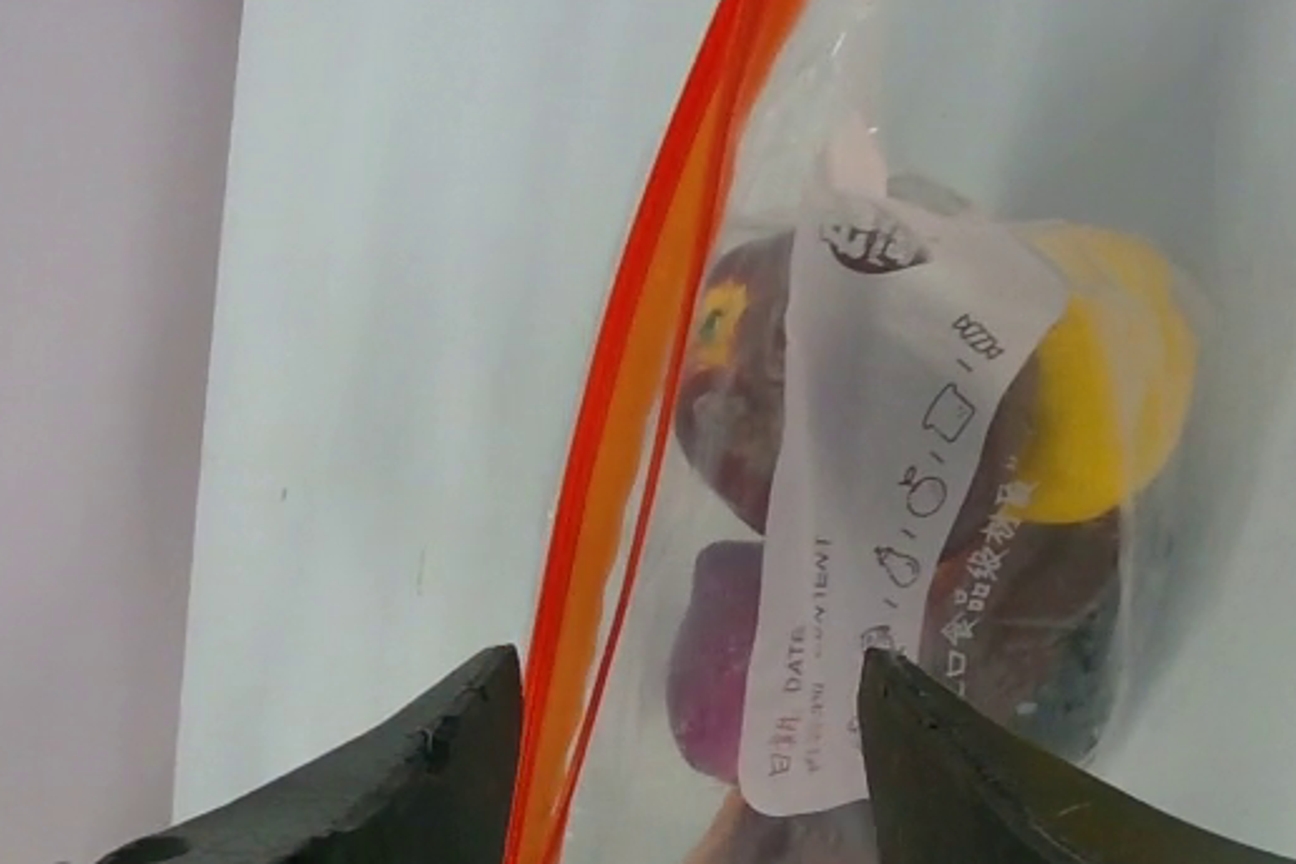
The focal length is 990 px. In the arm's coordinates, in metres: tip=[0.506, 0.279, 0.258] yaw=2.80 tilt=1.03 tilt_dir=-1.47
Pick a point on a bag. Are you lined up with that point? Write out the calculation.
Bag: pixel (882, 413)
Going straight down, the gripper lands at: (887, 631)
Error right in the image ≈ 0.004 m
Error up in the image ≈ 0.044 m
Image right, in the arm's axes = (cos(yaw), sin(yaw)) = (cos(2.80), sin(2.80)) = (-0.942, 0.335)
Image up, in the arm's axes = (-sin(yaw), cos(yaw)) = (-0.335, -0.942)
Move = error right × image right + error up × image up = 0.004 × (-0.942, 0.335) + 0.044 × (-0.335, -0.942) = (-0.019, -0.040) m
Target = tip + move = (0.506, 0.279) + (-0.019, -0.040) = (0.487, 0.239) m
Distance to move = √((-0.019)² + (-0.040)²) = 0.044 m
Lined up (within 0.02 m)? 0.044 ≥ 0.02, so no
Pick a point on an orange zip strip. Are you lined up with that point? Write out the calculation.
Orange zip strip: pixel (671, 232)
Going straight down, the gripper lands at: (887, 631)
Error right in the image ≈ -0.012 m
Error up in the image ≈ 0.071 m
Image right, in the arm's axes = (cos(yaw), sin(yaw)) = (cos(2.80), sin(2.80)) = (-0.942, 0.335)
Image up, in the arm's axes = (-sin(yaw), cos(yaw)) = (-0.335, -0.942)
Move = error right × image right + error up × image up = -0.012 × (-0.942, 0.335) + 0.071 × (-0.335, -0.942) = (-0.012, -0.071) m
Target = tip + move = (0.506, 0.279) + (-0.012, -0.071) = (0.494, 0.208) m
Distance to move = √((-0.012)² + (-0.071)²) = 0.072 m
Lined up (within 0.02 m)? 0.072 ≥ 0.02, so no
